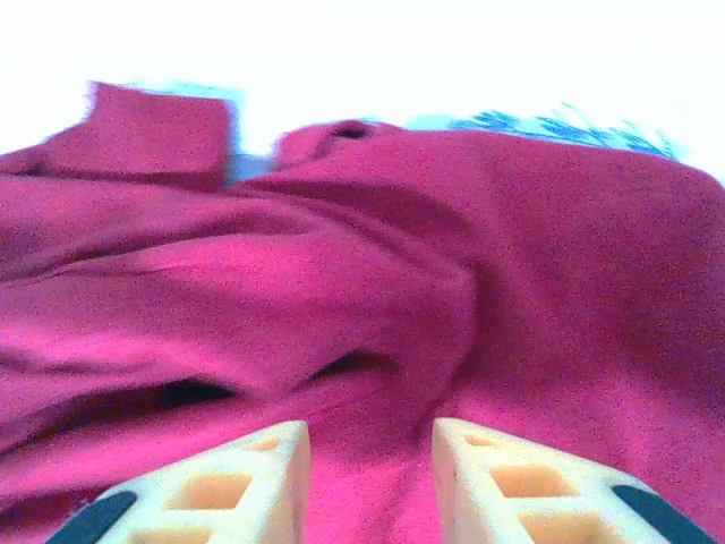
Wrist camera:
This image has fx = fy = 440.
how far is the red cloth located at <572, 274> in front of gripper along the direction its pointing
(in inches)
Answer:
3.0
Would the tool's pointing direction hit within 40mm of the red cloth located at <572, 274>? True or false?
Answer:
false
